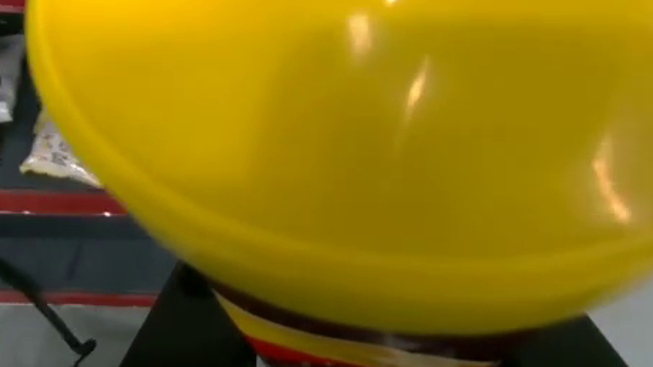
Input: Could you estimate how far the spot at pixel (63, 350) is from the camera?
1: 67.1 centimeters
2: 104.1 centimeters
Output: 2
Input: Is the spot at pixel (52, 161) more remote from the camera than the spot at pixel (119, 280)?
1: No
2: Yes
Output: 1
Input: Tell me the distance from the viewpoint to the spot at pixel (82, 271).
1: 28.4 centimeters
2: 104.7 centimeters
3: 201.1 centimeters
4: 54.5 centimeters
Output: 2
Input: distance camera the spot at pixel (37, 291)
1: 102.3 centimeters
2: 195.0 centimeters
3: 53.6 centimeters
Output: 1
